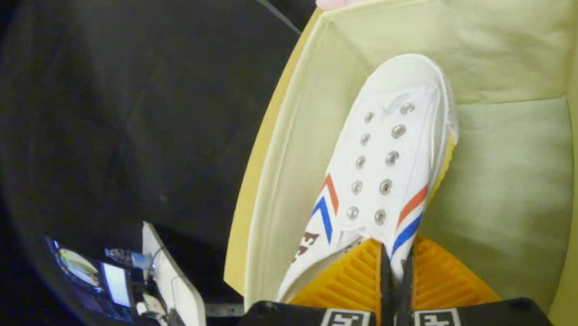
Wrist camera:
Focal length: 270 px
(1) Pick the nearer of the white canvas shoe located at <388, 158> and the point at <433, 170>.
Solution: the point at <433, 170>
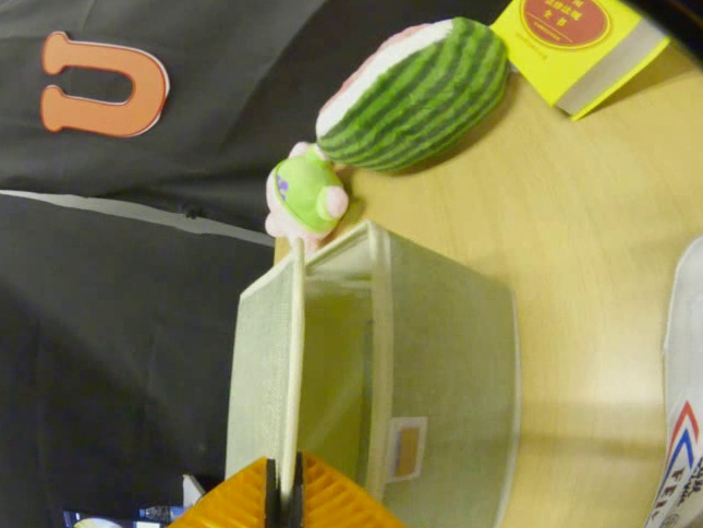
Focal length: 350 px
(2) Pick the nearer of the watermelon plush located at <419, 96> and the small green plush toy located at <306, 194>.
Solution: the watermelon plush
